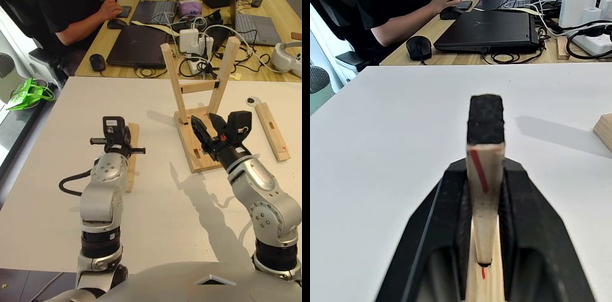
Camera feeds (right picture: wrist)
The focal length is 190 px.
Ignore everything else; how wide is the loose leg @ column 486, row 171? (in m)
0.013
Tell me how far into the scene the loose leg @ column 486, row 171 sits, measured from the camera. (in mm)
69
